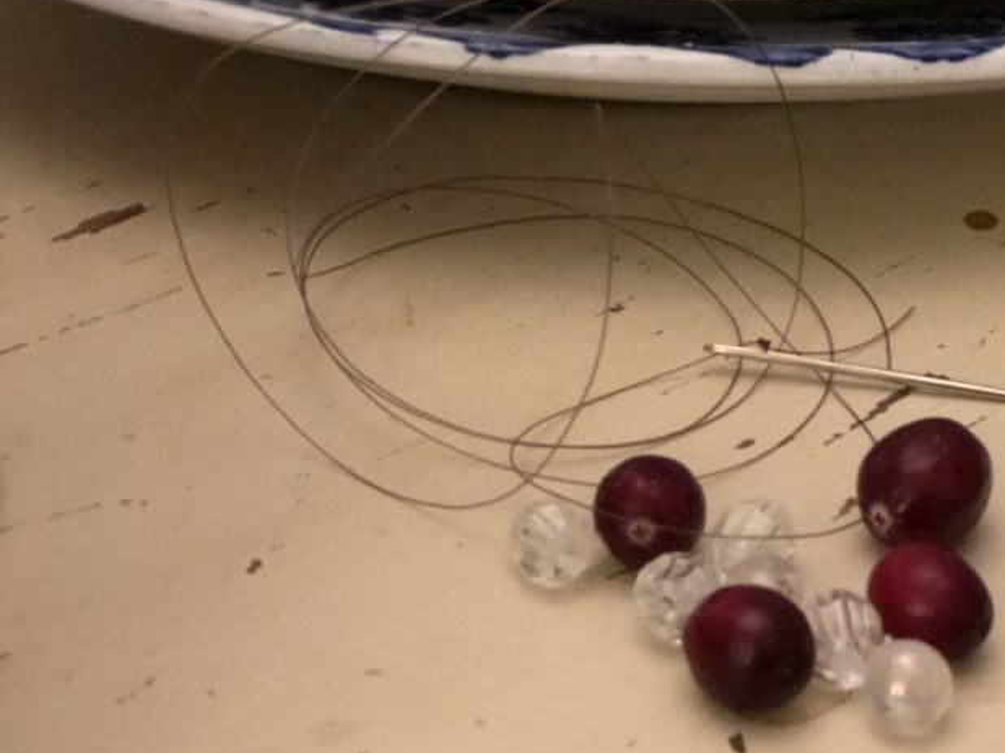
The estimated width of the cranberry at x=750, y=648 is 16 millimetres.
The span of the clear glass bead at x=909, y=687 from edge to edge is 12 millimetres.
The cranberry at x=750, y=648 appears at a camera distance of 358 millimetres.
